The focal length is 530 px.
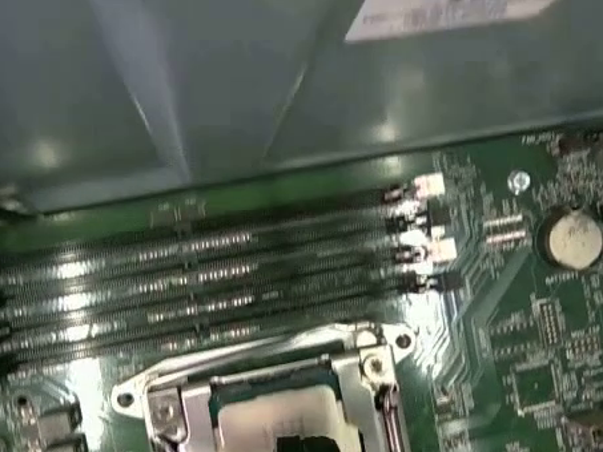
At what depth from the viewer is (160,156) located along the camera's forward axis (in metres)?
0.13

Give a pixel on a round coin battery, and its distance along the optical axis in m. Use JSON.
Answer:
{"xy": [573, 237], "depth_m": 0.187}

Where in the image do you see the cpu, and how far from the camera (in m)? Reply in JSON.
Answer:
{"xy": [253, 430], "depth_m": 0.163}

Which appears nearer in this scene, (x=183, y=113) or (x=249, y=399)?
(x=183, y=113)

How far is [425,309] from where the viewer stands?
0.18m

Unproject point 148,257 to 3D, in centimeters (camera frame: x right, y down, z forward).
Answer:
(-4.9, 1.0, 16.7)

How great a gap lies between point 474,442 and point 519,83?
12.4 centimetres

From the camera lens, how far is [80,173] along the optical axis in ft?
0.46

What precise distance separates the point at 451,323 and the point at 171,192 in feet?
0.35

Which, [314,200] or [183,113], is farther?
[314,200]

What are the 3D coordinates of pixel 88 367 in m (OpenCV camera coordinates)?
(-0.068, 0.045, 0.163)

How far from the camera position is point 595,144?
0.648 feet

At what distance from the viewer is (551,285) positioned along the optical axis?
0.19 meters

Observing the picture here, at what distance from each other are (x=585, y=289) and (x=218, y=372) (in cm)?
13.3

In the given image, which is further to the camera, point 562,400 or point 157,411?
point 562,400

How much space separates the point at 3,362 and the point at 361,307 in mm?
115

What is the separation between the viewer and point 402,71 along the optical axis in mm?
97

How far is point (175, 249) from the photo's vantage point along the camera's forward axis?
16.9cm

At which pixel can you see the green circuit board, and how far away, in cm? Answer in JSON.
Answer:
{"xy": [539, 358], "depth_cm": 18.9}

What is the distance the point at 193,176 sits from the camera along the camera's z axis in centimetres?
16.1
